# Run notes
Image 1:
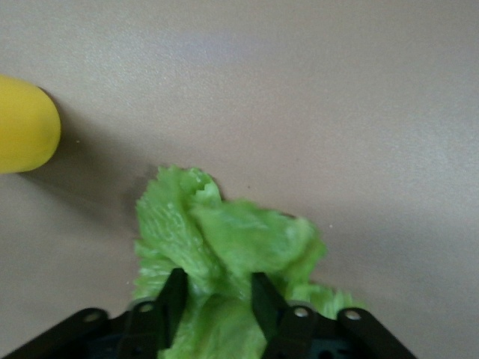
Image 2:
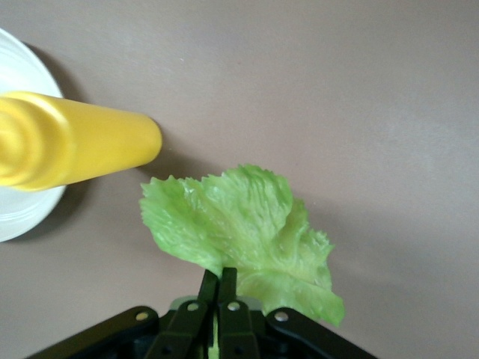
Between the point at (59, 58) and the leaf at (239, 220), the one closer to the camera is the leaf at (239, 220).
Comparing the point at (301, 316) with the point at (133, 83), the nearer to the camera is the point at (301, 316).
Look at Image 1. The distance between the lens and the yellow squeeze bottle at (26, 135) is one hundred thirty millimetres.
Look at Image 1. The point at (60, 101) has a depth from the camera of one hundred fifty-two millimetres.
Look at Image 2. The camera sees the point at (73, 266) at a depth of two hundred eighty-five millimetres.
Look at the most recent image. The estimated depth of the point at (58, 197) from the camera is two hundred fifty-four millimetres.
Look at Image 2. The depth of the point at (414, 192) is two hundred fifty-four millimetres.
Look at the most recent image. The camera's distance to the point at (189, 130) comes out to two hundred fifty-eight millimetres.
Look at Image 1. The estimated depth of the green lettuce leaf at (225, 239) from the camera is one hundred forty-three millimetres.
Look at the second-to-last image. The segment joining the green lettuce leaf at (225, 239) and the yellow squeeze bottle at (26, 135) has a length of one hundred three millimetres.
